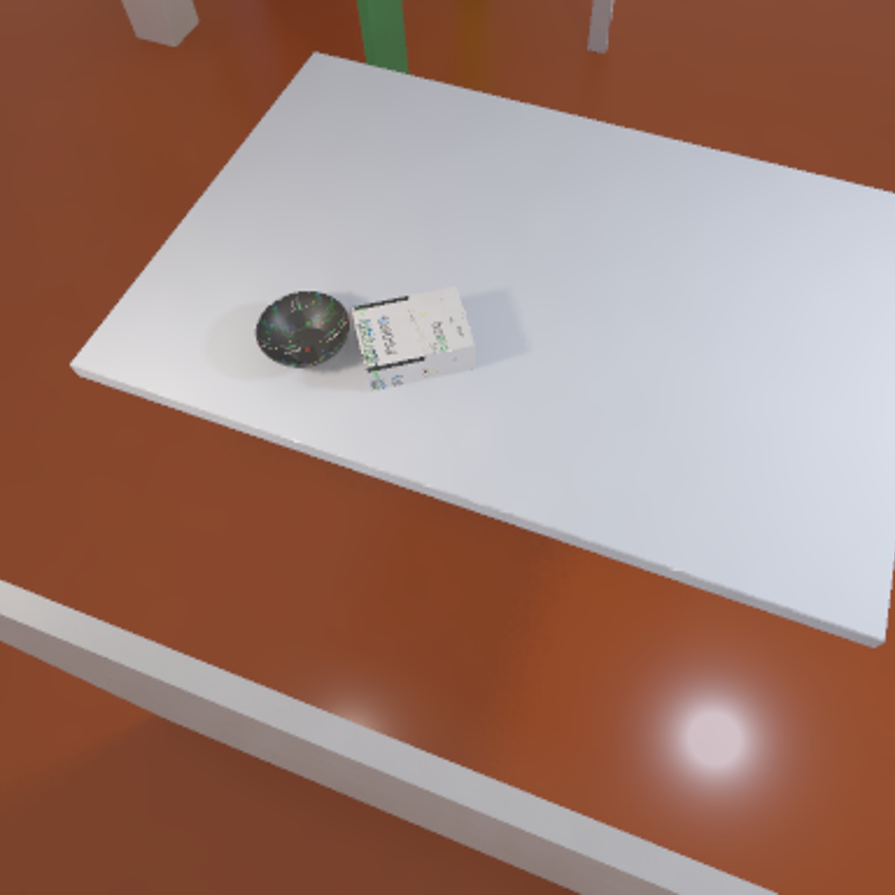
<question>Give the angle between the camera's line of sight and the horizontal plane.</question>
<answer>Roughly 61 degrees</answer>
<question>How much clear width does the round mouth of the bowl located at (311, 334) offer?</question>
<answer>Roughly 12 cm</answer>
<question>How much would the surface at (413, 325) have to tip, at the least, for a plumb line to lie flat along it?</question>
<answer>Roughly 90 degrees</answer>
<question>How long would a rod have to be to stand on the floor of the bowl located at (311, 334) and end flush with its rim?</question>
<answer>Roughly 4 cm</answer>
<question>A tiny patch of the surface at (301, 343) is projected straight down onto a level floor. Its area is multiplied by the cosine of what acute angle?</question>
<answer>Roughly 2 degrees</answer>
